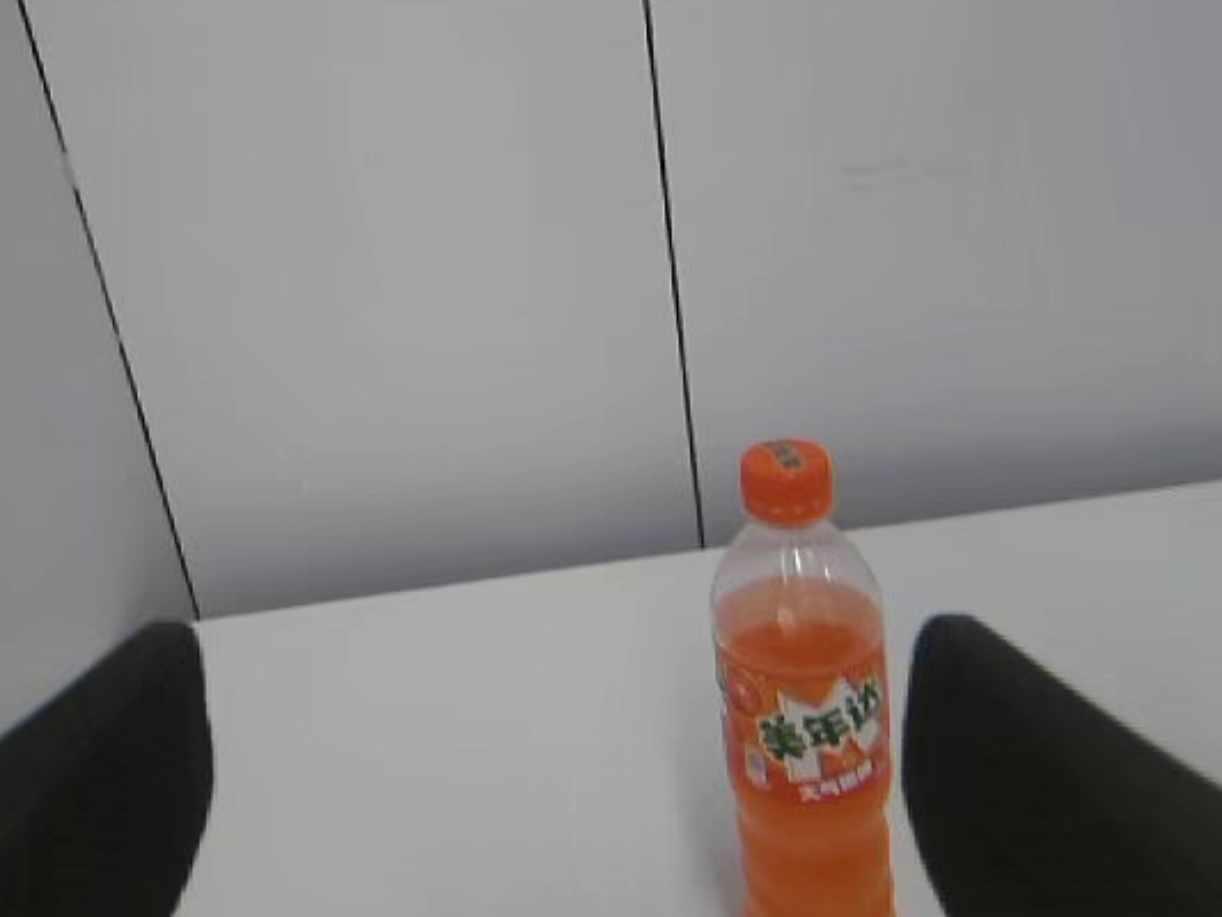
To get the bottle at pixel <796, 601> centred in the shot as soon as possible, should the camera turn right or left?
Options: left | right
right

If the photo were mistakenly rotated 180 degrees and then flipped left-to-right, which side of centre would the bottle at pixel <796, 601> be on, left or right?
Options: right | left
right

